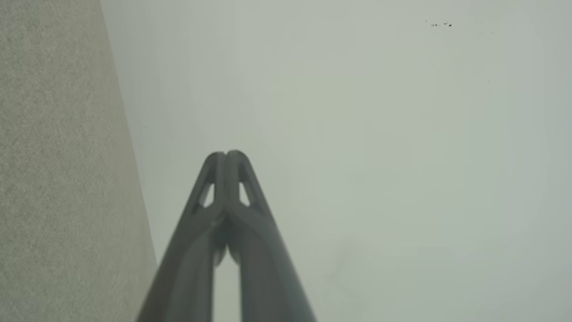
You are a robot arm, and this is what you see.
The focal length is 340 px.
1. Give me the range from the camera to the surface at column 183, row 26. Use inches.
21.5in
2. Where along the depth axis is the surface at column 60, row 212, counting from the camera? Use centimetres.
23.4cm
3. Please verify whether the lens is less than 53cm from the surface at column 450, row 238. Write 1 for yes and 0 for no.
0
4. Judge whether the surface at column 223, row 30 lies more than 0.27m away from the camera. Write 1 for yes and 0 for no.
1
